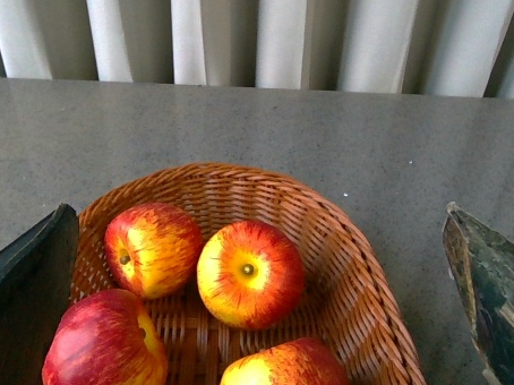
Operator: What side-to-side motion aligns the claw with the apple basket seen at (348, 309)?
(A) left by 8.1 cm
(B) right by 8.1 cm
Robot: B
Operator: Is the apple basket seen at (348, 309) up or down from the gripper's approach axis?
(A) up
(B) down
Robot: B
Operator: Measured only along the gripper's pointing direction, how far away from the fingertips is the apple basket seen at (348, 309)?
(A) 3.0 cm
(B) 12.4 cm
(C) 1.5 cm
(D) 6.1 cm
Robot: B
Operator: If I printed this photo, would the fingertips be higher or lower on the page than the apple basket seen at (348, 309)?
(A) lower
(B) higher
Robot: B
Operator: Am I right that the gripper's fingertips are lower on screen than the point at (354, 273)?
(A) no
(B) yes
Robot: A
